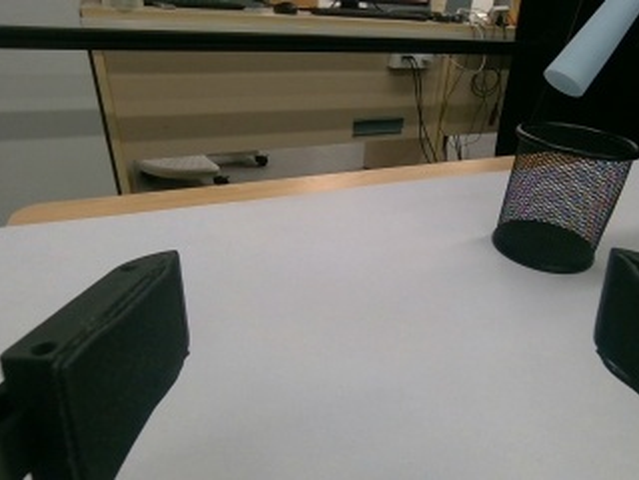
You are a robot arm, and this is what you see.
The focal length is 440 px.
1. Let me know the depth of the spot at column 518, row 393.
~22.5 cm
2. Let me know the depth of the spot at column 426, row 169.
~59.2 cm
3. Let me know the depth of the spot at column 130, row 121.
~131.7 cm
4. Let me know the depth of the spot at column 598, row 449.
~19.6 cm
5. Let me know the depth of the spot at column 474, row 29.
~142.0 cm
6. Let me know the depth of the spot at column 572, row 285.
~31.6 cm
